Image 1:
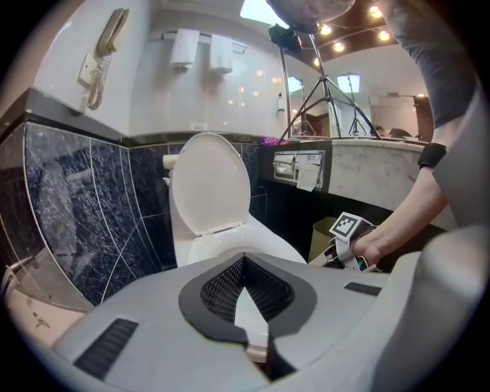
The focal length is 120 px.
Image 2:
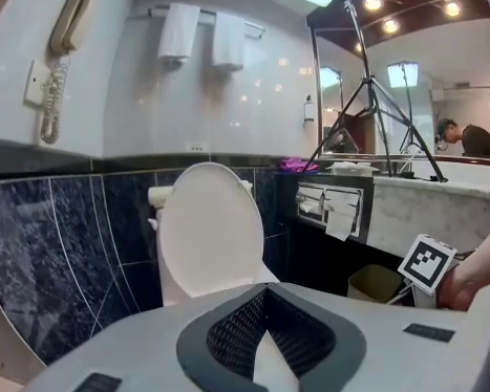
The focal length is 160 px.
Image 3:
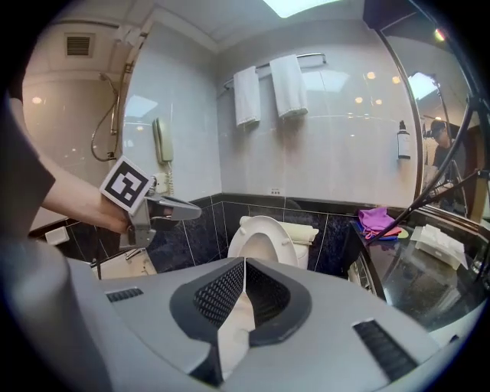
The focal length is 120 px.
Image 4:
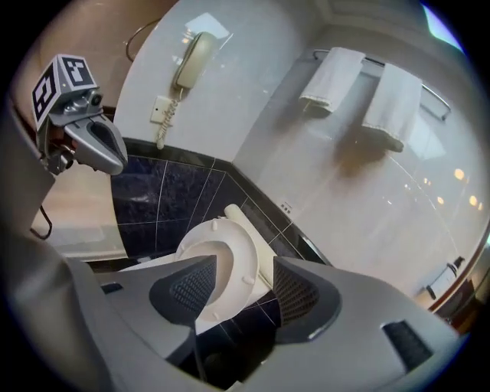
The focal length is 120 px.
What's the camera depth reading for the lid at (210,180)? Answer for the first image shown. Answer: 50.3cm.
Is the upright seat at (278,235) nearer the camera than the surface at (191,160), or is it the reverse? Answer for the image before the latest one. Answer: The upright seat at (278,235).
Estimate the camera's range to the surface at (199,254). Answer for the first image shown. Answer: 37.2cm.
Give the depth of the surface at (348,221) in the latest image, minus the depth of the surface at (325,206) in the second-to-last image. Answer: -20.6cm.
